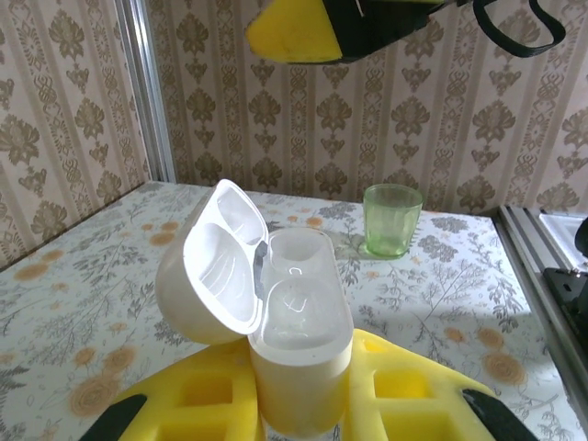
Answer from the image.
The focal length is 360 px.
Q1. width of the green cup? (Unit: centimeters) Number only.
A1. 7.4

Q2. length the green cup please
(Unit: centimeters) Number only.
A2. 10.9

Q3. Is it the green cup or the case that's closer to the camera?
A3. case

Q4. Now find how far the green cup at (393, 219) is from the case at (298, 341). (Unit: centimeters) Number only.
A4. 44.1

